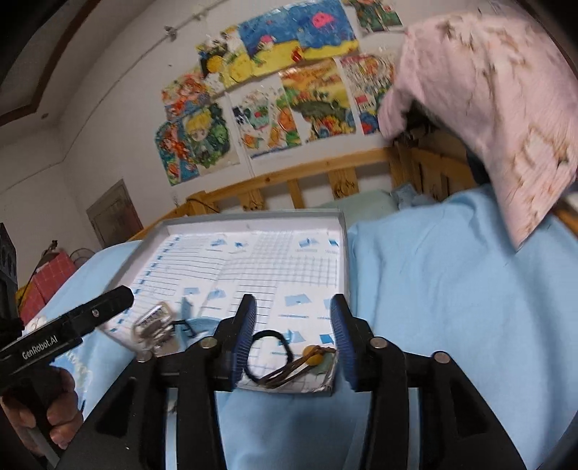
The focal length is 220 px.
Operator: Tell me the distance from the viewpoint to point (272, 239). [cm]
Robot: approx. 33.1cm
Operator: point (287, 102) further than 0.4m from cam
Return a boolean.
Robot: true
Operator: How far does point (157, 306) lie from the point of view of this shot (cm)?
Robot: approx. 22.3cm
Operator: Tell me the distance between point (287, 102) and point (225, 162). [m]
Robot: approx. 0.425m
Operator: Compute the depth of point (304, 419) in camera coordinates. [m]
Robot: approx. 0.131m
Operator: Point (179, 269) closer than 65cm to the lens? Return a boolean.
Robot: true
